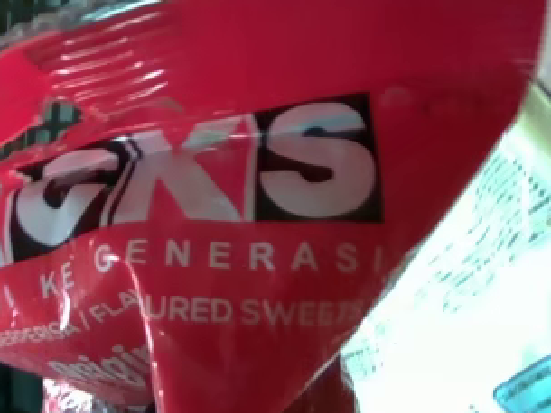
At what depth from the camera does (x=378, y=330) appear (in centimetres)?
25.5

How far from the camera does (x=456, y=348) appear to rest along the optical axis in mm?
226

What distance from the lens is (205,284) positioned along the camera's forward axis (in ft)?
0.245

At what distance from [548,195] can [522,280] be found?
2.9 centimetres

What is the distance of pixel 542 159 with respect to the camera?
0.202 metres

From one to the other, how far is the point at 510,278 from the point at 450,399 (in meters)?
0.052

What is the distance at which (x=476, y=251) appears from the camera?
221 millimetres

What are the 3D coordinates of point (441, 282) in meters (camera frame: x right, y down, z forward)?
(0.063, 0.029, 0.234)

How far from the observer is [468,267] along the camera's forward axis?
0.735ft

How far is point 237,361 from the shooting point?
0.072 meters

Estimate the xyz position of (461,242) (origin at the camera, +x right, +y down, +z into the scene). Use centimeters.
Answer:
(6.8, 1.3, 22.6)

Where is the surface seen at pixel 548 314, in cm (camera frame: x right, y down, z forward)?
(8.7, 3.5, 20.0)

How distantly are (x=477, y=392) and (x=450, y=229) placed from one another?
5.9 centimetres

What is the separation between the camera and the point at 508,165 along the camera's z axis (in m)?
0.212

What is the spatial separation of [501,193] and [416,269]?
4.7cm

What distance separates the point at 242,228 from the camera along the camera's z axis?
78 mm
